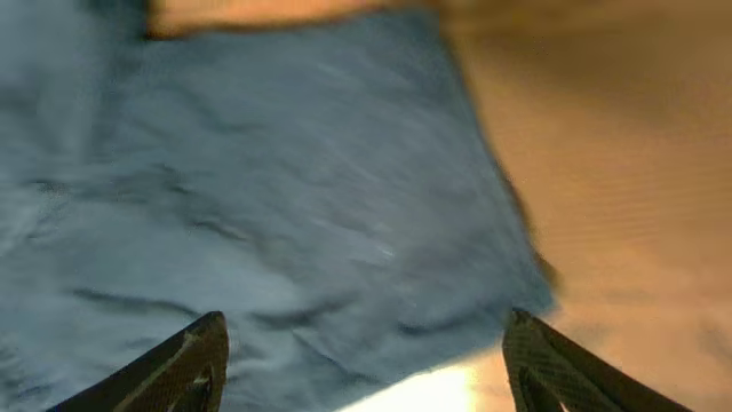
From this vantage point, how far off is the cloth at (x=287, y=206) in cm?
26.0 cm
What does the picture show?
A wrinkled blue-grey cloth lies on a brown, wood-coloured surface, with two dark gripper fingers at the bottom edge.
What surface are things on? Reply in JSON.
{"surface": "brown, wood-coloured surface"}
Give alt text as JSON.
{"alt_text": "Blurry close-up of a rumpled blue-grey cloth between two dark gripper fingers"}
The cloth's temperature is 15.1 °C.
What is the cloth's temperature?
15.1 °C
